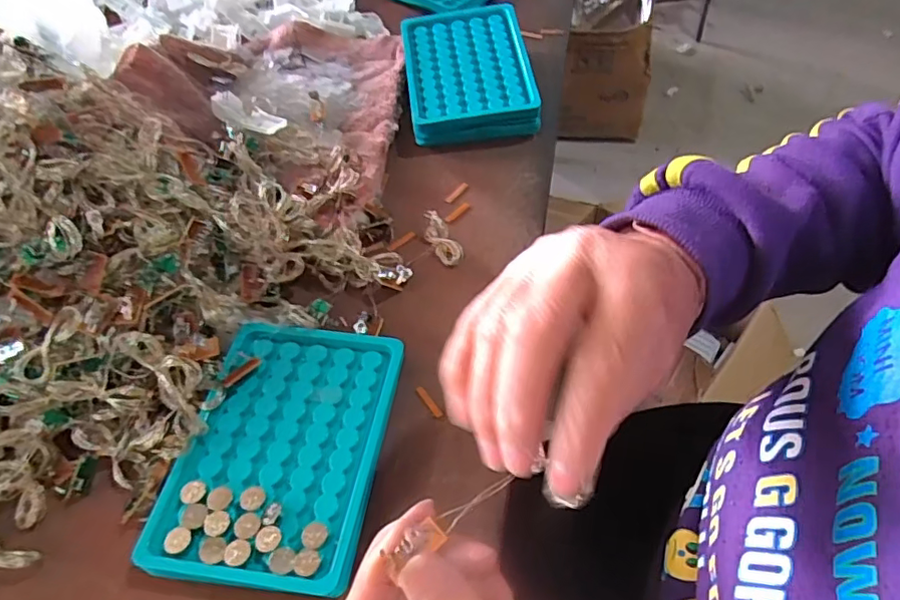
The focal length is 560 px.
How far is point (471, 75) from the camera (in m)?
0.44
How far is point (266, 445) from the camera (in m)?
0.28
